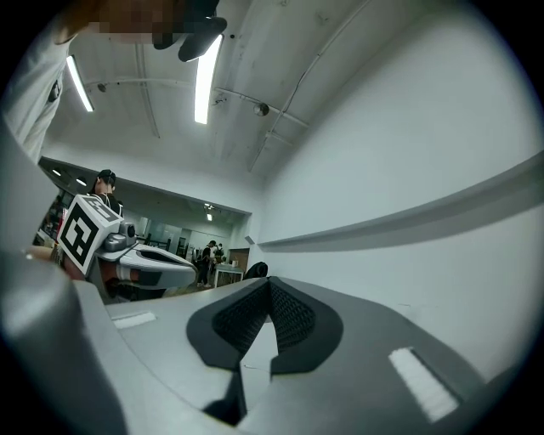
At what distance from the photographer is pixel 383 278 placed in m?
0.60

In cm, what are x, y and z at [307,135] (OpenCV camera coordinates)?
(52.3, -118.9, 169.0)

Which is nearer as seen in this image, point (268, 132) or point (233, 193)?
point (268, 132)

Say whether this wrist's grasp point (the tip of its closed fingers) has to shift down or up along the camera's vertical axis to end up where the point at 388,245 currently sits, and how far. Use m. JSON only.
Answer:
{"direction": "down", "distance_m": 0.144}

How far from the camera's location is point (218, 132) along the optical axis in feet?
7.06

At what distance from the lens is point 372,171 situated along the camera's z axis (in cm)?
69.6

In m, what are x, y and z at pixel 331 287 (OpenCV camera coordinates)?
(0.507, 0.626, 0.958)

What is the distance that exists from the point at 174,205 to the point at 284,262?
605.1 cm

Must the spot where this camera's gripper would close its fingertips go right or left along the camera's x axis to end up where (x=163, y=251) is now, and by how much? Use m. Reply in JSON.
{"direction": "left", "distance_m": 0.175}

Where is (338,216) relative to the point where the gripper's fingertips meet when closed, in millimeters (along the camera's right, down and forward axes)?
(513, -45, 800)

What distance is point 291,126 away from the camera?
1.80 metres

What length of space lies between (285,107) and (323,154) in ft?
2.89

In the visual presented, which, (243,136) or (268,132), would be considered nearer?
(268,132)

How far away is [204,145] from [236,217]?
3.57 meters

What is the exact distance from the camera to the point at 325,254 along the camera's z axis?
1137 mm

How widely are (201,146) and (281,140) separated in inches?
75.93

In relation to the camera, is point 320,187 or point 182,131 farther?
point 182,131

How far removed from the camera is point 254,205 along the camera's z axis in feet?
9.79

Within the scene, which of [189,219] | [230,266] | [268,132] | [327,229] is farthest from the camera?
[189,219]

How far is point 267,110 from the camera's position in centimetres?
137.5

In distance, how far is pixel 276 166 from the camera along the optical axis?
8.857 feet

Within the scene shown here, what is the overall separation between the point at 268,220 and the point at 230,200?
1028 millimetres

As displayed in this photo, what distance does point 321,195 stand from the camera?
1.15 metres

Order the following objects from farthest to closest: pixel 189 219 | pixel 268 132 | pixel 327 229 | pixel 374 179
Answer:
pixel 189 219, pixel 268 132, pixel 327 229, pixel 374 179

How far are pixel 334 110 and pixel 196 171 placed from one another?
2826 mm

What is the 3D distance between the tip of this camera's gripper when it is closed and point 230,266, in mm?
4994

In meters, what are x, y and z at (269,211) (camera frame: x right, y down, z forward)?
(-0.061, -0.077, 2.436)
